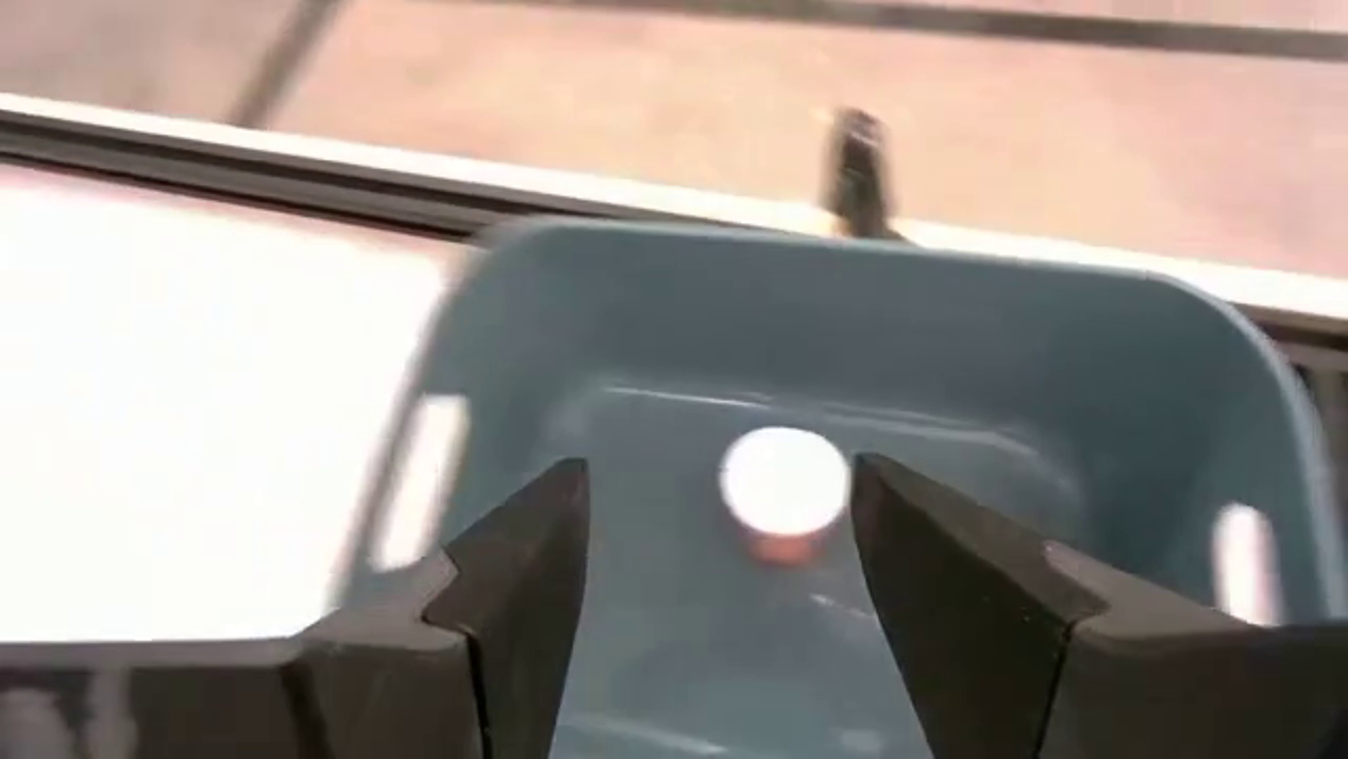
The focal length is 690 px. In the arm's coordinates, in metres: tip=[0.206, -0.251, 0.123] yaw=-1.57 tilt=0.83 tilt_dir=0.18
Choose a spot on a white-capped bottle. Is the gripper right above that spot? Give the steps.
White-capped bottle: pixel (786, 485)
Spot straight below the gripper: (773, 599)
Gap right in the image ~ 0.007 m
Gap up in the image ~ 0.018 m
Image right, in the arm's axes = (cos(yaw), sin(yaw)) = (cos(-1.57), sin(-1.57)) = (0.001, -1.000)
Image up, in the arm's axes = (-sin(yaw), cos(yaw)) = (1.000, 0.001)
Move = gap right * image right + gap up * image up = 0.007 * (0.001, -1.000) + 0.018 * (1.000, 0.001) = (0.018, -0.007) m
New position = tip + move = (0.206, -0.251) + (0.018, -0.007) = (0.224, -0.258) m
Distance to move = sqrt(0.018**2 + (-0.007)**2) = 0.019 m
Lined up (within 0.02 m)? 0.019 < 0.02, so yes
